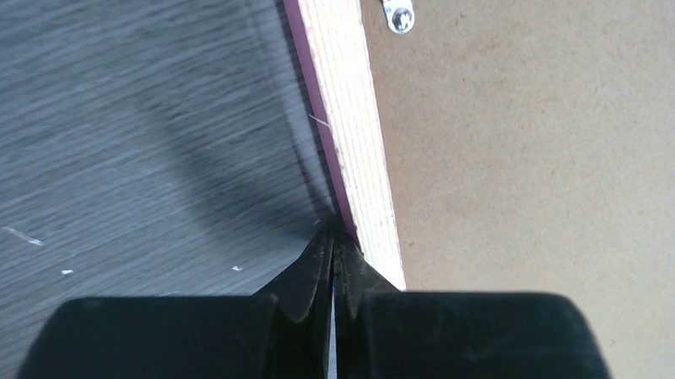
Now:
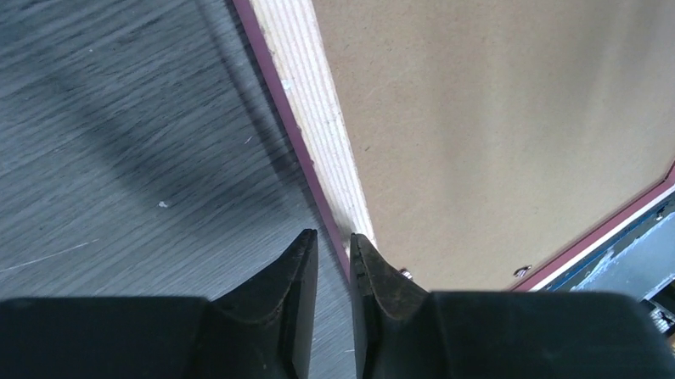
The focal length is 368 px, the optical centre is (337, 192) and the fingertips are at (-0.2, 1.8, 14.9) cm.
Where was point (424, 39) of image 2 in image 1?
[483, 163]
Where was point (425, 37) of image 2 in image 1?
[485, 162]
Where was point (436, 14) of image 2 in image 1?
[500, 145]
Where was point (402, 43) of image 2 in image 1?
[459, 164]
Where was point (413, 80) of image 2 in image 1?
[468, 196]
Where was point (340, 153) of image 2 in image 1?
[388, 248]
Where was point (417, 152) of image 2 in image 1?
[464, 256]
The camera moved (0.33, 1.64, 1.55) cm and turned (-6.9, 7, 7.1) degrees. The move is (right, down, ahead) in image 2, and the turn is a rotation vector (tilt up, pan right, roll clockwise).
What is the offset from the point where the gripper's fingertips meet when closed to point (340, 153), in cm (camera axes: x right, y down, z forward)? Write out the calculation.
Same point in image 1: (388, 248)
Lens distortion: small
Without the rotation = (388, 248) rotated by (6.9, -7, -7.1) degrees = (346, 199)
Shift in y = 199 - 153 = 46 px
Pixels from centre = 199 - 192 = 7 px
Depth = (focal length * move down - pixels from centre * move ahead) / shift = (368 * 1.64 - 7 * 1.55) / 46 = (603.52 - 10.85) / 46 = 592.67 / 46 = 12.9 cm
Right of the camera = (x - centre x) * depth / focal length = (340 - 337) * 12.9 / 368 = 0.1 cm
Down from the camera = (y - centre y) * depth / focal length = (153 - 192) * 12.9 / 368 = -1.4 cm
From the fingertips = (right, down, depth) - fingertips = (0.1, -1.4, 12.9) - (-0.2, 1.8, 14.9) = (0.3, -3.2, -2.0) cm
Between the fingers? no
